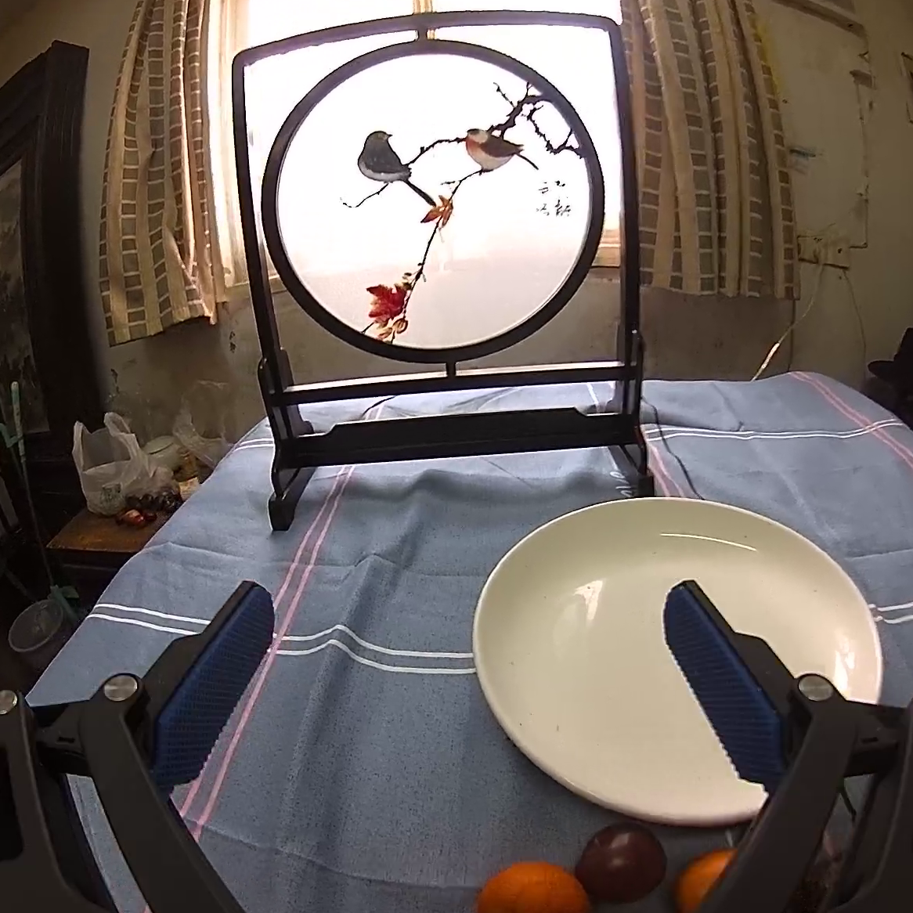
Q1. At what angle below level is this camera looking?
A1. 28°

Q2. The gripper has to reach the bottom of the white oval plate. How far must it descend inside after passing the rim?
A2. 0.030 meters

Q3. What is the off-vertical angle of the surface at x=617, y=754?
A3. 84°

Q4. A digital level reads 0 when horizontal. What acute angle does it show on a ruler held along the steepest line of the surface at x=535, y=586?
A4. 37°

